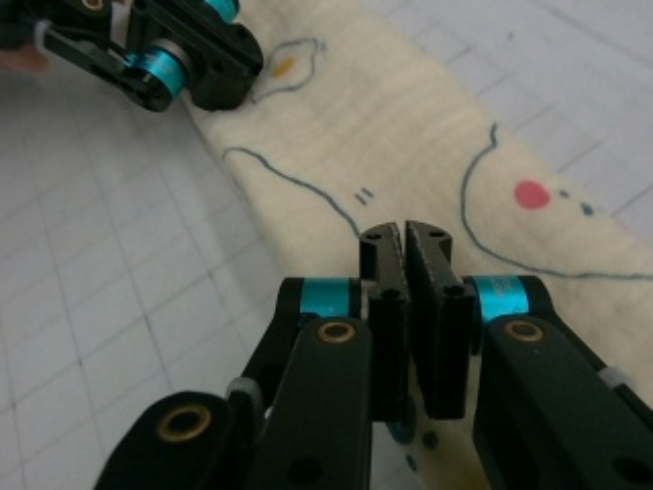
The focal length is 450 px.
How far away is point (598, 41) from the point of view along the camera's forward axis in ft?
0.46

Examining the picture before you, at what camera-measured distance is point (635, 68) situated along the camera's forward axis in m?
0.13

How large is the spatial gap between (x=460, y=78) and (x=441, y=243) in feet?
0.29

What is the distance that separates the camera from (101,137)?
189 mm

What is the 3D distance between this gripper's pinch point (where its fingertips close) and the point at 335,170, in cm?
2.9

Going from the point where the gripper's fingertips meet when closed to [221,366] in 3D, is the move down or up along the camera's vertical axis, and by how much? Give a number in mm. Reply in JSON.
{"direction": "down", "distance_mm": 28}

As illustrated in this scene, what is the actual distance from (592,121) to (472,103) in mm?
52

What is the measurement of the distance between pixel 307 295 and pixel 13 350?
0.417ft

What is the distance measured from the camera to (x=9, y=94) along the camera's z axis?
0.736 feet

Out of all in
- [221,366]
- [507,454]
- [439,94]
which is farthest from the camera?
[221,366]

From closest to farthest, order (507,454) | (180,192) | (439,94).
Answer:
(507,454), (439,94), (180,192)

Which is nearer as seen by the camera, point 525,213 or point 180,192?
point 525,213

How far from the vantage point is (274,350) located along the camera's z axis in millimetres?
71

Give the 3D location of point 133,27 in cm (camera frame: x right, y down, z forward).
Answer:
(-5.9, -6.7, 13.9)

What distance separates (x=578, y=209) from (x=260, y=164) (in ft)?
0.27

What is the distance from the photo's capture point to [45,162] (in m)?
0.19

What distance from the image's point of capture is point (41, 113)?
209mm

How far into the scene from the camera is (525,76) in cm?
14.3

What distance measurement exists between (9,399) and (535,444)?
0.16m

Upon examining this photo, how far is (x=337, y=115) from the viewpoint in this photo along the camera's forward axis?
4.95 inches

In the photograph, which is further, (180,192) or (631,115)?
(180,192)

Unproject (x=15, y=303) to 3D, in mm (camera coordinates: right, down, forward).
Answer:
(-108, 20, 161)

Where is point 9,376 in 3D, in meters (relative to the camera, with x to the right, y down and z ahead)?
(-0.101, 0.042, 0.147)

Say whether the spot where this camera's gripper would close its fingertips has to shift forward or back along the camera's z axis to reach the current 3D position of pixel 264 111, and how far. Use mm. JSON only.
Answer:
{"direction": "forward", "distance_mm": 40}

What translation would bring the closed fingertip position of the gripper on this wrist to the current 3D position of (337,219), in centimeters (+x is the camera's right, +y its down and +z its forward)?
(-1.3, -1.3, -0.5)

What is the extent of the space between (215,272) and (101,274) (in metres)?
0.04
